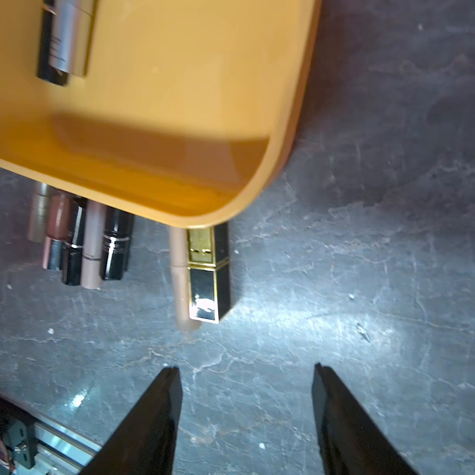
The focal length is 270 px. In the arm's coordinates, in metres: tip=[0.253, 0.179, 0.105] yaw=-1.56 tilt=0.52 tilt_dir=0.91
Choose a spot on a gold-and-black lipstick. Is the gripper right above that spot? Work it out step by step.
Gold-and-black lipstick: at (207, 275)
Spot straight below the gripper: (302, 291)
Gap right in the image: about -0.061 m
Gap up in the image: about 0.009 m
Image right, in the arm's axes = (cos(yaw), sin(yaw)) = (cos(-1.56), sin(-1.56)) = (0.011, -1.000)
Image up, in the arm's axes = (-sin(yaw), cos(yaw)) = (1.000, 0.011)
Move = gap right * image right + gap up * image up = -0.061 * (0.011, -1.000) + 0.009 * (1.000, 0.011) = (0.008, 0.061) m
Goal = tip + move = (0.253, 0.179) + (0.008, 0.061) = (0.261, 0.240) m
Length of the move = sqrt(0.008^2 + 0.061^2) = 0.062 m
Lined up (within 0.02 m)? 0.062 >= 0.02, so no
